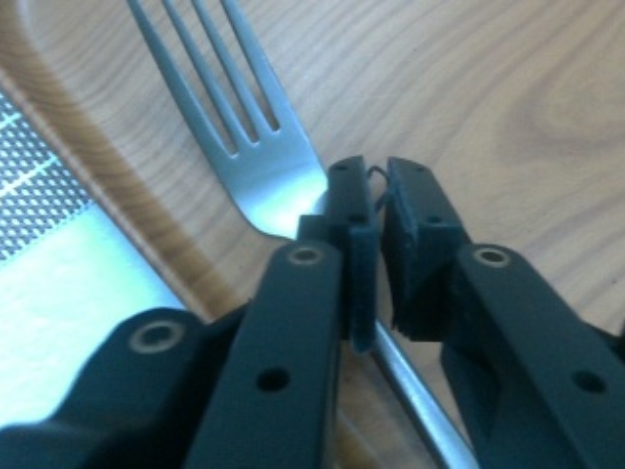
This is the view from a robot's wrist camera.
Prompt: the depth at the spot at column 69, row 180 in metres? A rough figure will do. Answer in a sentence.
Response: That's 0.10 m.

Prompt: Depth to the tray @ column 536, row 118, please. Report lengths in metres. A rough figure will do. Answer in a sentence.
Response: The depth is 0.12 m.

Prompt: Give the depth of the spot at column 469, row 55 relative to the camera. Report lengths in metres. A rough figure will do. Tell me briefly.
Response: 0.11 m from the camera.

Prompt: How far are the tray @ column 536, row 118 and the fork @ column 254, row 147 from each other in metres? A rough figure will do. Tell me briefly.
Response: approx 0.08 m

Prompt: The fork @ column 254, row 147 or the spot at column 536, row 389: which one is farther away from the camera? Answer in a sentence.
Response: The fork @ column 254, row 147 is further.

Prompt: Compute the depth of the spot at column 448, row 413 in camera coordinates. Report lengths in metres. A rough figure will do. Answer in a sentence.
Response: I'd estimate 0.11 m.

